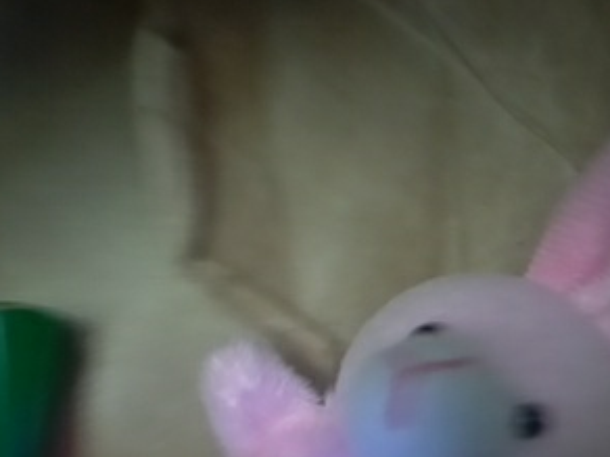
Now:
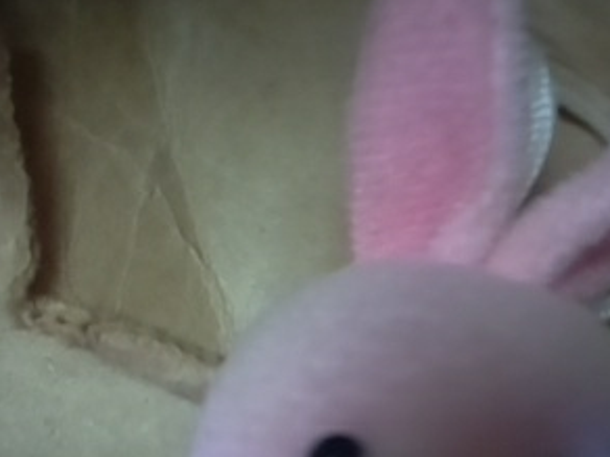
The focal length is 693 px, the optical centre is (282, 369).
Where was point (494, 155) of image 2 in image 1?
moved
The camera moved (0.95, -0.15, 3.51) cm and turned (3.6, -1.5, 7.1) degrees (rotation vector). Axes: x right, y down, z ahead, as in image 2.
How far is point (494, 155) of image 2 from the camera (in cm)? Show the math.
In image 1: it moved, so can't triangulate
Depth by eye ≈ 7.0 cm
